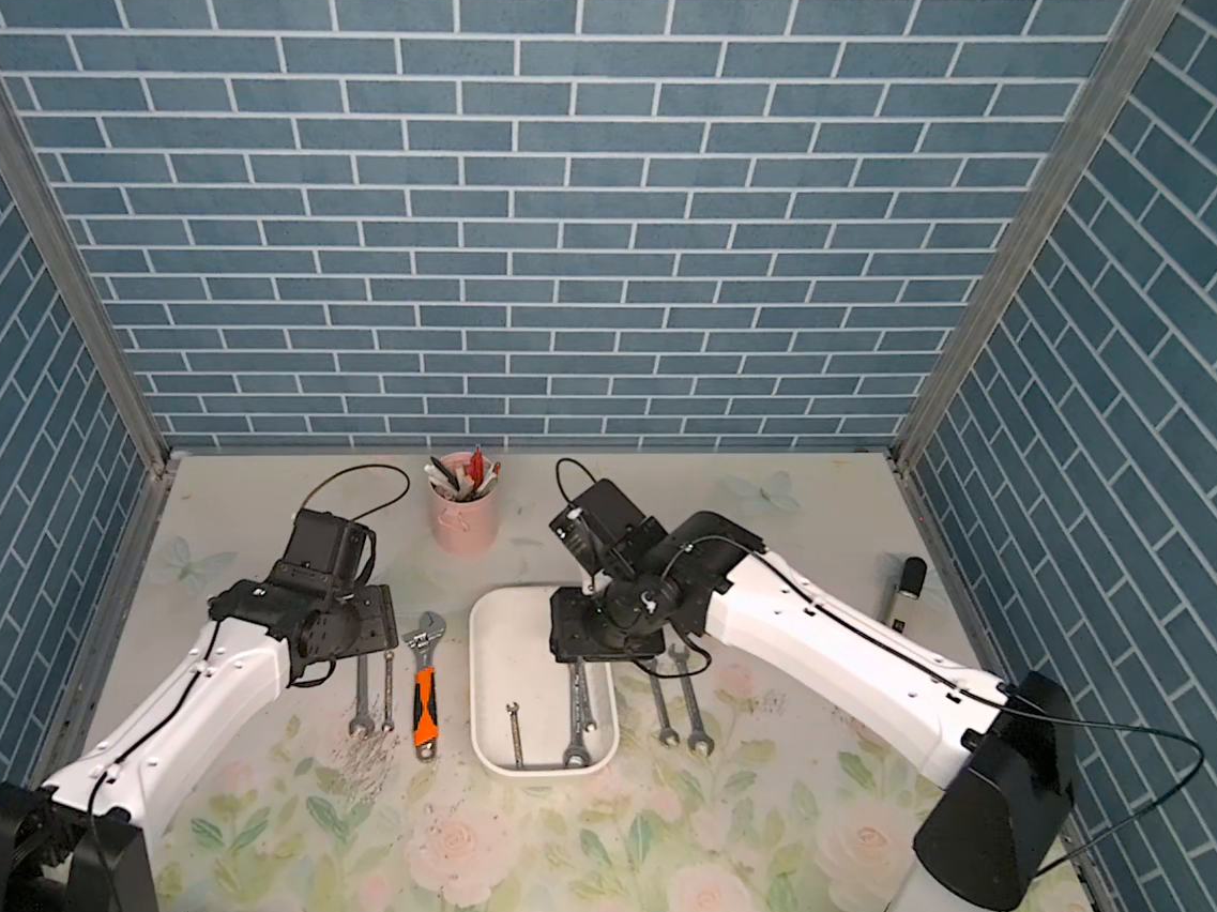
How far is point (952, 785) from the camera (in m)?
0.45
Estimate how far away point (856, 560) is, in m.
1.11
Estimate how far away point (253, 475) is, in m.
1.22
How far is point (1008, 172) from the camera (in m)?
0.93
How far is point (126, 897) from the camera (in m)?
0.42
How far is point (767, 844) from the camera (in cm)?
86.0
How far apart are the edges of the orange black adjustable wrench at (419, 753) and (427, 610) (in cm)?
18.6
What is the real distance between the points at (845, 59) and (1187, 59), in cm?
31.2
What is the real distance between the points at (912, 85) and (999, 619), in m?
0.68
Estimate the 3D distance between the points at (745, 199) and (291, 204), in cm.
54.8
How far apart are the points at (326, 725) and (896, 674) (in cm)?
65.7
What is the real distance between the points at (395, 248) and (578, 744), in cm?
65.4
